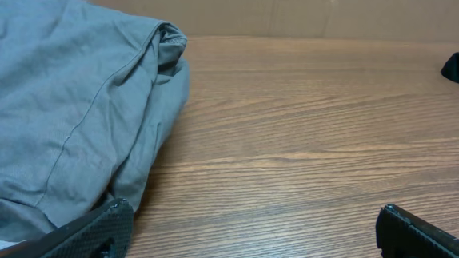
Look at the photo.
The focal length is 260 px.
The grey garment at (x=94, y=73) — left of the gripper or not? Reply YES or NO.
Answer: YES.
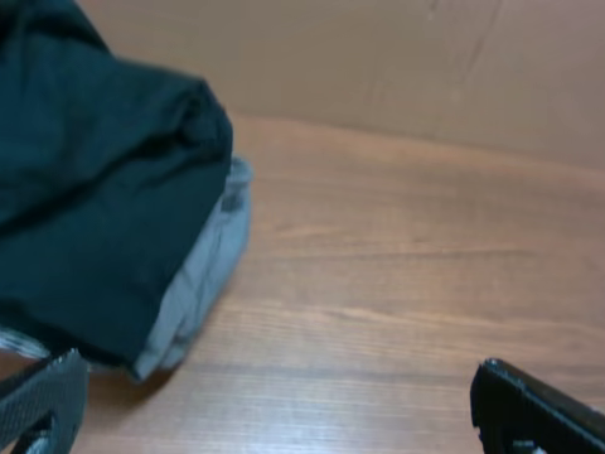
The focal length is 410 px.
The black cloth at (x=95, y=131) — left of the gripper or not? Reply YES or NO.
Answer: YES.
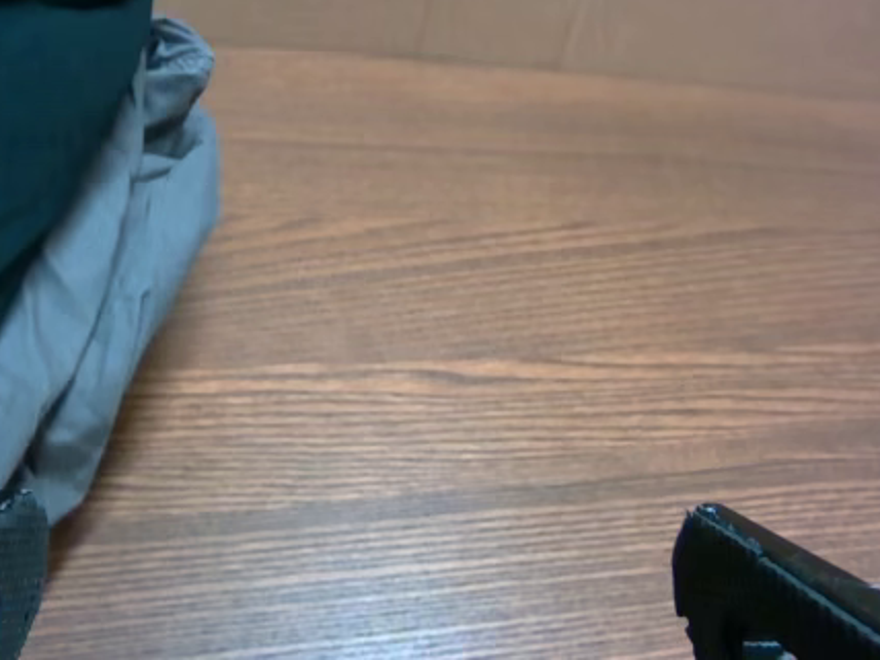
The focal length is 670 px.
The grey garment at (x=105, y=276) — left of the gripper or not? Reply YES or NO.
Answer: YES.
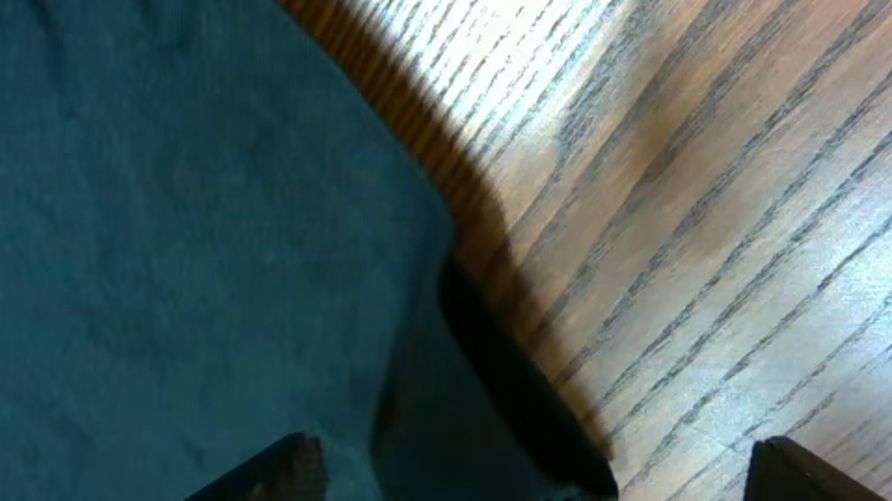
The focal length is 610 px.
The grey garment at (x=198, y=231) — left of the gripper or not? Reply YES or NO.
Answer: YES.
